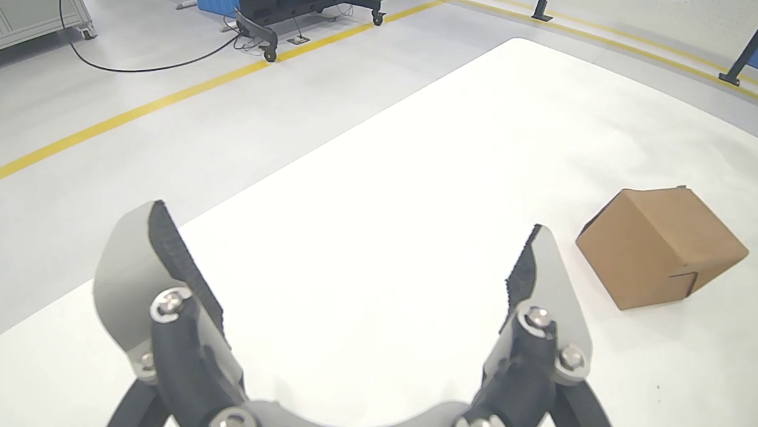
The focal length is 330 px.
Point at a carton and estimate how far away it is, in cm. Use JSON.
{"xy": [657, 256], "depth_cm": 26.0}
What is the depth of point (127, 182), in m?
1.271
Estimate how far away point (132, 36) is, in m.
2.233
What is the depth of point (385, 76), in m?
1.904
